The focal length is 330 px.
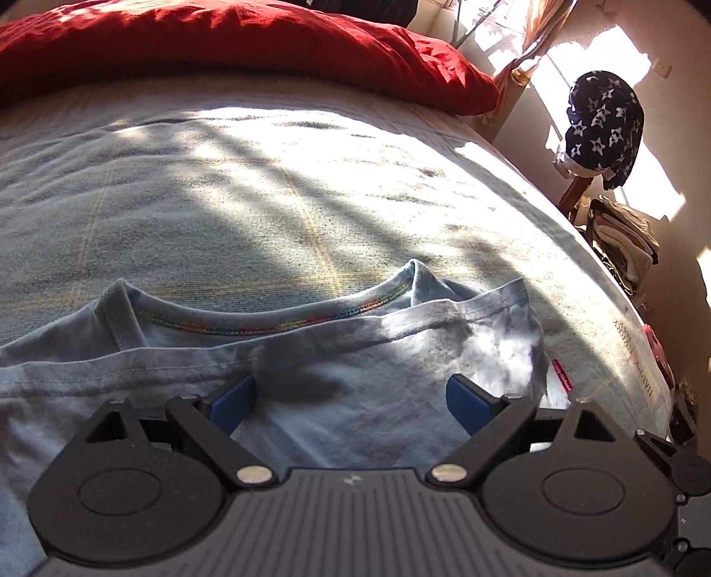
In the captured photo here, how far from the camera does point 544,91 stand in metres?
1.267

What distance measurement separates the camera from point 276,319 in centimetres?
16.8

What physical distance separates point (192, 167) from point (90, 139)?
5.67 inches

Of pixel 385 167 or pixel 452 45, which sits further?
pixel 452 45

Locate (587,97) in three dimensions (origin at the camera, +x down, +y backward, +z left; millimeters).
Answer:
(-638, -692, -739)

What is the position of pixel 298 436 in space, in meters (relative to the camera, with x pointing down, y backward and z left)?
(0.060, -0.137, 0.023)

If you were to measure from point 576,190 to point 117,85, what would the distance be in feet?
4.106

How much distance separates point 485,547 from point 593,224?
1.196m

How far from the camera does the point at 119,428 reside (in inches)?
2.88

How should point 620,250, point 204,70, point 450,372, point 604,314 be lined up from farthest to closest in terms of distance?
point 620,250, point 204,70, point 604,314, point 450,372

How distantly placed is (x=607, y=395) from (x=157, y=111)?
1.906ft

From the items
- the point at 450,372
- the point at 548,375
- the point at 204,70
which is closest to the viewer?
the point at 450,372

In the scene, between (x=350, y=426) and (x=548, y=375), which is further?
(x=548, y=375)

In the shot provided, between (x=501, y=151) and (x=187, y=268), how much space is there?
1913mm

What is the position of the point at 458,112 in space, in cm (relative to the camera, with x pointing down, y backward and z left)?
(-49.8, -74.1, -28.1)

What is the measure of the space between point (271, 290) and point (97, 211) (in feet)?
0.485

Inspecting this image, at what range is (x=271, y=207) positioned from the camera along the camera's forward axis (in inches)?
9.26

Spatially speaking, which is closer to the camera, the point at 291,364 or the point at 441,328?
the point at 291,364

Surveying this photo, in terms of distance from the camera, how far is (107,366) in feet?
0.382

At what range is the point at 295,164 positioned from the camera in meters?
0.292

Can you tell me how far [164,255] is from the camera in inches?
6.94

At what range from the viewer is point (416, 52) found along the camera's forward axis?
2.110 ft

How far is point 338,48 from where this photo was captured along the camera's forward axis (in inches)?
19.12
